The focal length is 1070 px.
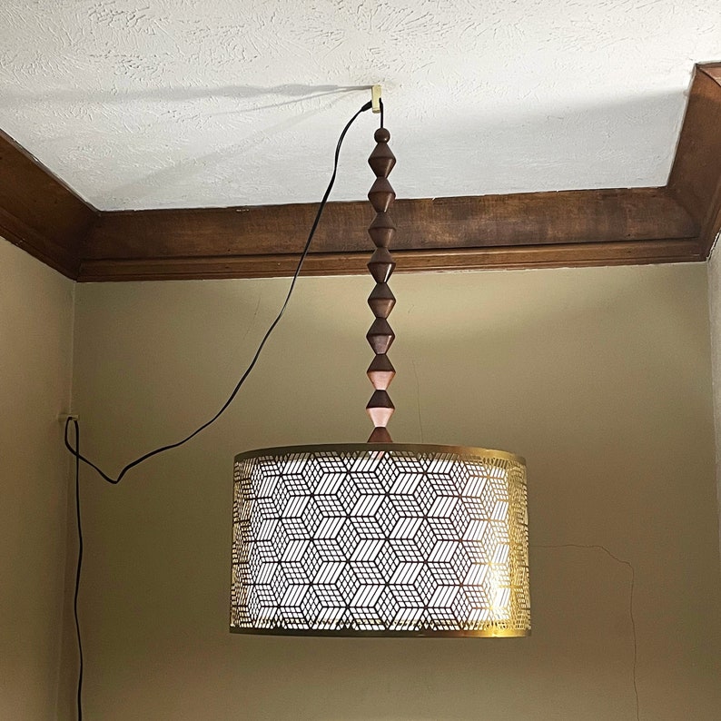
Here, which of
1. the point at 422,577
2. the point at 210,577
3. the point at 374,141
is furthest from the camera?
the point at 210,577

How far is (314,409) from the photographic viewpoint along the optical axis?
2375 mm

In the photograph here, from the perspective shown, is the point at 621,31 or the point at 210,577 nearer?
the point at 621,31

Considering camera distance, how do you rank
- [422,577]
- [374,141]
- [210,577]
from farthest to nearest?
[210,577] → [374,141] → [422,577]

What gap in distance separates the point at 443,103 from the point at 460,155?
9.7 inches

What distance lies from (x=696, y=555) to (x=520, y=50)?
3.67 feet

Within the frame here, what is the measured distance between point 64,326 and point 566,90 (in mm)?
1285

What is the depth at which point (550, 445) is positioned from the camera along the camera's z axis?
2.28 metres

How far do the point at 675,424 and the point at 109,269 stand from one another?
1.31m

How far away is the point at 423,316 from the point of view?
238cm

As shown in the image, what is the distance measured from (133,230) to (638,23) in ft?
4.23

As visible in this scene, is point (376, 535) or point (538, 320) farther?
point (538, 320)

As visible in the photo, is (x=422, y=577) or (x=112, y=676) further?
(x=112, y=676)

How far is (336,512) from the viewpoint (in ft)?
4.83

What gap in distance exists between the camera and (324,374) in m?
2.39

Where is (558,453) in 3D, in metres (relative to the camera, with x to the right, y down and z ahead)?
(0.42, 0.20, 2.27)

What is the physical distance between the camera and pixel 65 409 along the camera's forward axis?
8.04 feet

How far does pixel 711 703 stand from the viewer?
211cm

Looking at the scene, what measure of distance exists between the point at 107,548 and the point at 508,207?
45.6 inches

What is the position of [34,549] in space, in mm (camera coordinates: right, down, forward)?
(-693, 402, 2273)

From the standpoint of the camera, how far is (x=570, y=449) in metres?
2.27

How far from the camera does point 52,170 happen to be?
2.14 m

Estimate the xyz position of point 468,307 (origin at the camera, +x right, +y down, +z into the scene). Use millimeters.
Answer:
(238, -118, 2371)
